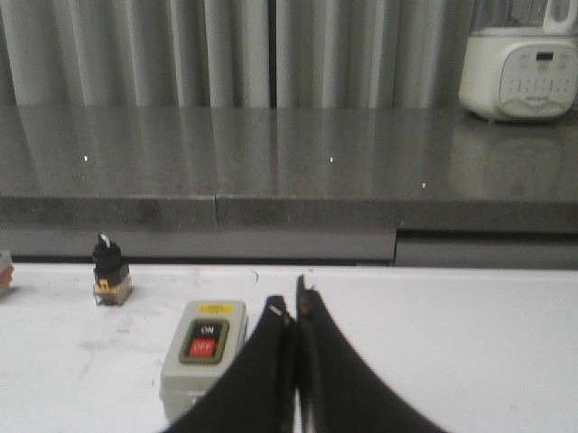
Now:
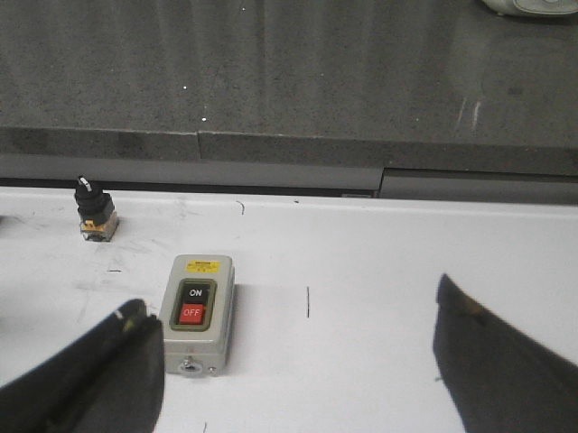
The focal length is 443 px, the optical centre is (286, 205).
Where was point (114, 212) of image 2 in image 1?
[128, 277]
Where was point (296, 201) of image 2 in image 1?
[311, 270]
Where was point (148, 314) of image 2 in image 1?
on the gripper
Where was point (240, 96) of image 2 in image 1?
[255, 174]
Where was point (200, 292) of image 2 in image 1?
[212, 329]
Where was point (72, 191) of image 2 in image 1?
[91, 264]
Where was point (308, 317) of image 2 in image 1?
hidden
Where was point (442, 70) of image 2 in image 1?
[443, 155]
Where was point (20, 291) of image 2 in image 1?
[23, 350]
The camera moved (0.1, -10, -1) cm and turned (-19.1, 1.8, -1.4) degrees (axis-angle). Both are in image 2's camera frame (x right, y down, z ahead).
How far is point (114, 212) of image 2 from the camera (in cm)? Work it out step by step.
In image 1: (128, 277)
Lens distortion: small
Corrected for the turn = (128, 277) rotated by (19.1, -1.8, 1.4) degrees = (112, 124)
Shift in y = 124 − 212 = -88 px
Pixels from centre = 124 − 205 = -81 px
Depth = (focal length × move down − pixels from centre × move ahead) / shift = (443 × (-10) − (-81) × (-1)) / (-88) = (-4430 − 81) / (-88) = -4511 / (-88) = 51.3 cm
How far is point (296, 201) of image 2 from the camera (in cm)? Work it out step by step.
In image 1: (311, 270)
Lens distortion: small
Corrected for the turn = (311, 270) rotated by (19.1, -1.8, 1.4) degrees = (297, 121)
Shift in y = 121 − 201 = -80 px
Pixels from centre = 121 − 205 = -84 px
Depth = (focal length × move down − pixels from centre × move ahead) / shift = (443 × (-10) − (-84) × (-1)) / (-80) = (-4430 − 84) / (-80) = -4514 / (-80) = 56.4 cm
